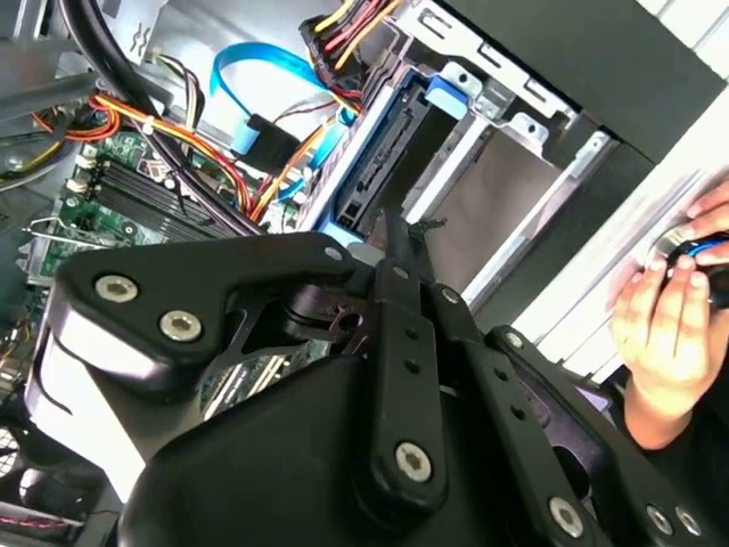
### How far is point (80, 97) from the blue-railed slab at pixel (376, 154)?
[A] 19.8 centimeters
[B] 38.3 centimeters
[A]

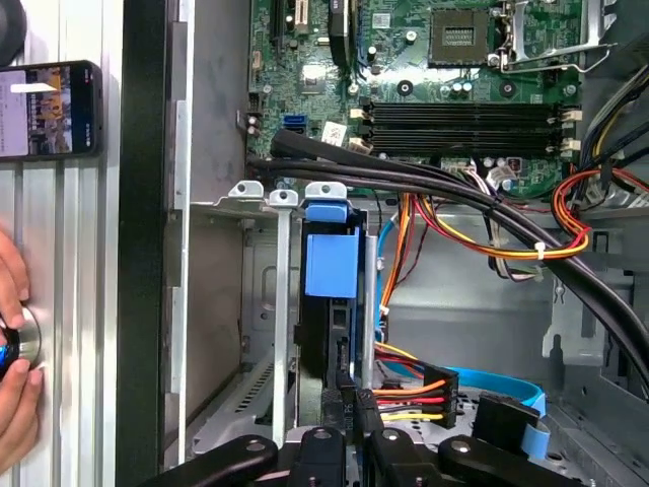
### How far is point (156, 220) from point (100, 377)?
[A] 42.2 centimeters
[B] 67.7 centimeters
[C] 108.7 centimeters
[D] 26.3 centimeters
[D]

